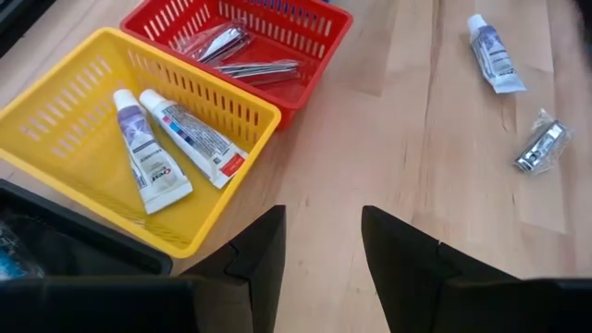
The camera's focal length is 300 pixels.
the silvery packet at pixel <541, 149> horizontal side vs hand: right
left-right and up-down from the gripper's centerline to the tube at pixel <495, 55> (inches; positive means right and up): [7.5, 2.4]
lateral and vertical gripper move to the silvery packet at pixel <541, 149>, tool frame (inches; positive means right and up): [8.5, -0.9]
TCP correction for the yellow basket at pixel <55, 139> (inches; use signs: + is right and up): [-7.3, 0.1]
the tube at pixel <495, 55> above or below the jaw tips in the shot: above
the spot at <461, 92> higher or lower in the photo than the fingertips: higher
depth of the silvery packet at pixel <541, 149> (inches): 10.9
